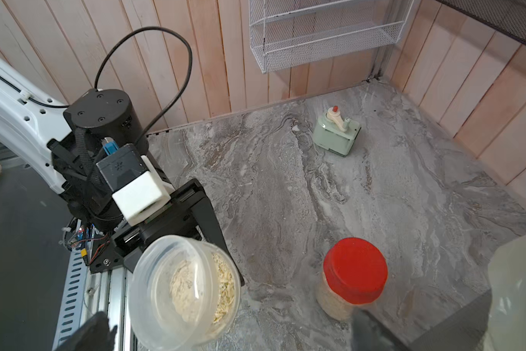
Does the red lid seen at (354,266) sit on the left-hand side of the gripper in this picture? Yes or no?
No
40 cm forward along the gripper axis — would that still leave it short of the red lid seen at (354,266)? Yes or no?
No
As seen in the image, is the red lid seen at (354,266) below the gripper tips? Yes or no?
No
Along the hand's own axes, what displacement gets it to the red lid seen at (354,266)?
14.4 cm right, 13.8 cm down and 17.3 cm forward
